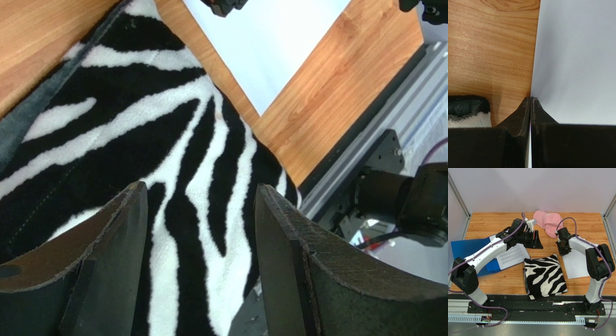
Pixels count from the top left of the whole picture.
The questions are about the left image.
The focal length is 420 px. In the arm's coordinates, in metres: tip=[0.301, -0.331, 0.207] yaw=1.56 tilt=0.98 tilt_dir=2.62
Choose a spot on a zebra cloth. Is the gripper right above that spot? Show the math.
Zebra cloth: pixel (171, 109)
Spot straight below the gripper: (65, 157)
Error right in the image ~ 0.079 m
Error up in the image ~ 0.033 m
Image right, in the arm's axes = (cos(yaw), sin(yaw)) = (cos(1.56), sin(1.56)) = (0.011, 1.000)
Image up, in the arm's axes = (-sin(yaw), cos(yaw)) = (-1.000, 0.011)
Move = error right * image right + error up * image up = 0.079 * (0.011, 1.000) + 0.033 * (-1.000, 0.011) = (-0.032, 0.079) m
Goal = tip + move = (0.301, -0.331) + (-0.032, 0.079) = (0.269, -0.252) m
Distance to move = sqrt((-0.032)**2 + 0.079**2) = 0.085 m
Lined up (within 0.02 m)? 0.085 >= 0.02, so no
